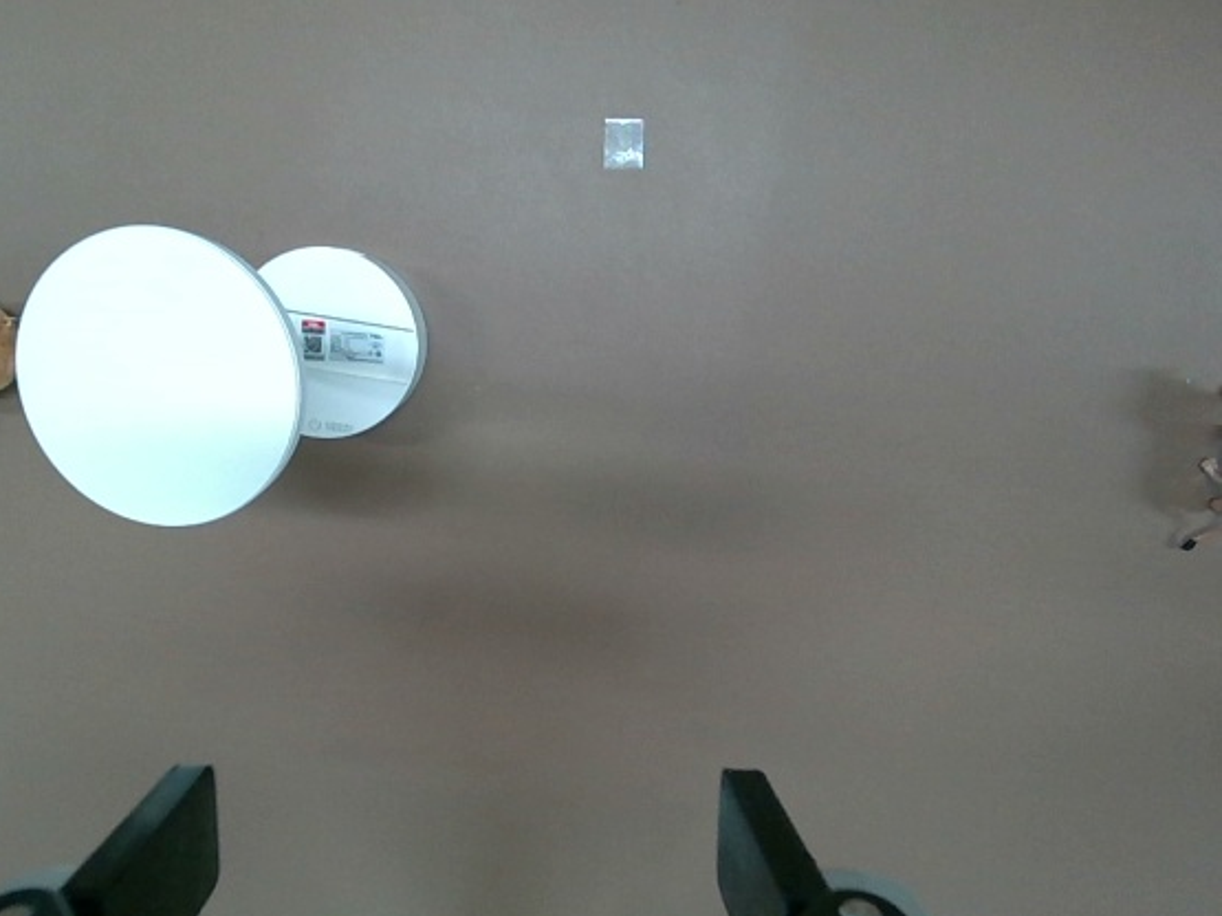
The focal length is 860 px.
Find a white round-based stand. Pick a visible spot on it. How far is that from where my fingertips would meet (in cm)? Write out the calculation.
Where the fingertips would meet: at (470, 787), depth ≈ 16.4 cm
White round-based stand: at (172, 384), depth ≈ 32.8 cm
Ahead = object depth - fingertip depth = 32.8 - 16.4 = 16.4 cm
Right of the fingertips ≈ -12.5 cm
Down from the fingertips ≈ -9.4 cm
Total distance = √(ahead² + right² + down²) = √(16.4² + (-12.5)² + (-9.4)²) = 22.7 cm
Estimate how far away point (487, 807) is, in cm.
62.5
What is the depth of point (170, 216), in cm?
54.5
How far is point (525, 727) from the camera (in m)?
0.611
